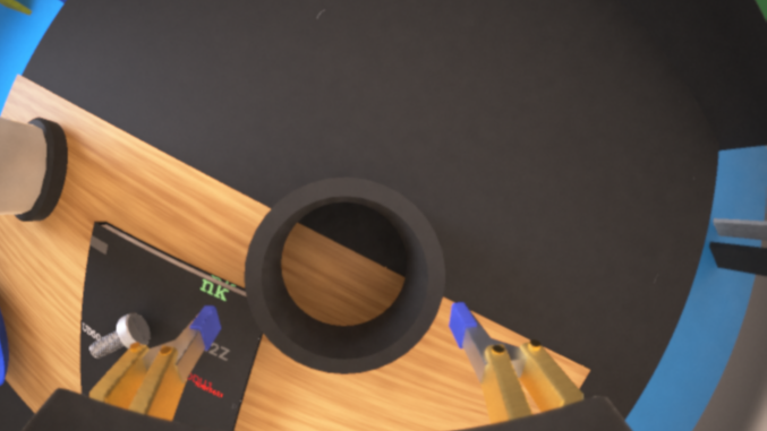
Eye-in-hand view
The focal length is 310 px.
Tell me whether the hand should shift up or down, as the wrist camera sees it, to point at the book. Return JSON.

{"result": "down"}

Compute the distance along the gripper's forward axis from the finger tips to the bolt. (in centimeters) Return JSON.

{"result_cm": 1.2}

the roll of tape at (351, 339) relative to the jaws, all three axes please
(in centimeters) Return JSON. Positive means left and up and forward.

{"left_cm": -0.8, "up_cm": -3.2, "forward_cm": 2.8}

